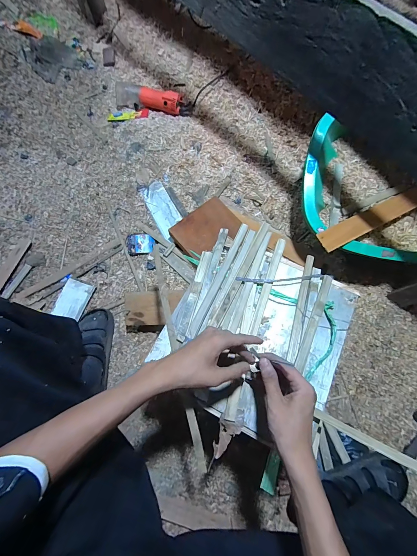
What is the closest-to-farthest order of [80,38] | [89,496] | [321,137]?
[89,496] < [321,137] < [80,38]

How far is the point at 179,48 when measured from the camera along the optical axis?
1.104 m

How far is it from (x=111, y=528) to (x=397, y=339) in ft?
2.803

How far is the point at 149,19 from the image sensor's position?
1.177 m

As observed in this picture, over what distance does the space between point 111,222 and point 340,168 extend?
2.441 feet

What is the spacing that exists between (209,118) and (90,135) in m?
0.481

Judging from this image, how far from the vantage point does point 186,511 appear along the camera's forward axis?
642mm

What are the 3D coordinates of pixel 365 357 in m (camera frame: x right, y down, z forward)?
(0.477, 0.242, 0.793)

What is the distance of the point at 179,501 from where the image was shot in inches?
25.52

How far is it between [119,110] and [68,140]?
0.253 m

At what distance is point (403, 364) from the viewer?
785 mm

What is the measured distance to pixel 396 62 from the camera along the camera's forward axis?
0.438 metres

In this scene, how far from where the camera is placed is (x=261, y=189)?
3.022ft

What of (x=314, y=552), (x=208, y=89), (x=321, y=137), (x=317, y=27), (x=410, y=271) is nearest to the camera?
(x=314, y=552)

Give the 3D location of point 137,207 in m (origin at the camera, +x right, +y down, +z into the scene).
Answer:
(-0.257, -0.254, 0.945)

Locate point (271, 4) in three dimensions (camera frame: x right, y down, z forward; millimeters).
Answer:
(130, -562, 538)

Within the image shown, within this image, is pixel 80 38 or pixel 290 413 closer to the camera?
pixel 290 413

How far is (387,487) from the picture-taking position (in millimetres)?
593

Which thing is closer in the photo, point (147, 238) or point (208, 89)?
point (147, 238)

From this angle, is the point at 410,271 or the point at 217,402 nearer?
the point at 217,402

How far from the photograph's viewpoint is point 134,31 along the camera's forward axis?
3.891ft

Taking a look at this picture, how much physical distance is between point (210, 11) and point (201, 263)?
64.9 cm

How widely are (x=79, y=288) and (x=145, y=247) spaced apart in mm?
241
